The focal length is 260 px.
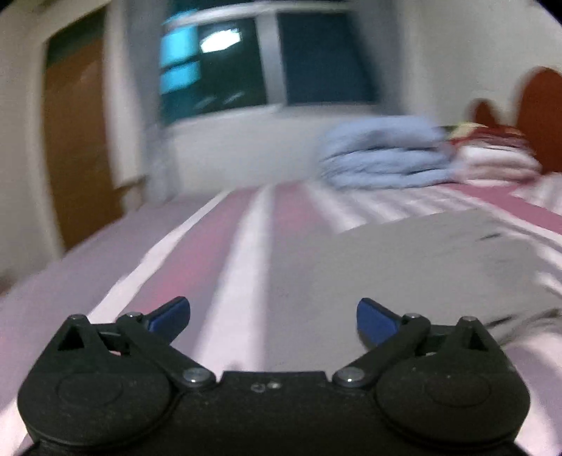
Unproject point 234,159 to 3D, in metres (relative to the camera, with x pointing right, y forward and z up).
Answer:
(-0.281, 1.680, 0.529)

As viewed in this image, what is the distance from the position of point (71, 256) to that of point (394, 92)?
6.452ft

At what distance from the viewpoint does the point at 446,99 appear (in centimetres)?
142.2

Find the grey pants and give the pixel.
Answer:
[404, 267]

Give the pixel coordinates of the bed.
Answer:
[217, 252]

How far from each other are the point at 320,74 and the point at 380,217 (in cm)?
153.1

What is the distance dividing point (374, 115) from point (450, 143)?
0.980 meters

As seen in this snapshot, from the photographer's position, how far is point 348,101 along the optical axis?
1.632 metres

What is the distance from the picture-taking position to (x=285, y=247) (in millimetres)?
447

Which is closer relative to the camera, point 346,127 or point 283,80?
point 346,127

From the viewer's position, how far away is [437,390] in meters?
0.046

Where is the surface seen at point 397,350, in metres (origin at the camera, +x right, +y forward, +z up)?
(0.038, 0.070, -0.035)

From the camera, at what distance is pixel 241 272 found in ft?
1.259

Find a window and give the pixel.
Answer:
(263, 59)

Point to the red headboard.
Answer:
(541, 105)

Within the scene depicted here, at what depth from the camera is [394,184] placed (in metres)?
0.825

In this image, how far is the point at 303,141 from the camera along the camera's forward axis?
1667 millimetres

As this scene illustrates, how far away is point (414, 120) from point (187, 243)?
0.877 meters

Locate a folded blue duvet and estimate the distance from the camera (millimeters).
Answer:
(383, 158), 835 millimeters

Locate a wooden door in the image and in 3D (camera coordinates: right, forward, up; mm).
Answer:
(77,140), at (-1548, 1492, 764)

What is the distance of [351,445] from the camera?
0.123 ft

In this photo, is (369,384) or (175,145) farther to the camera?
(175,145)
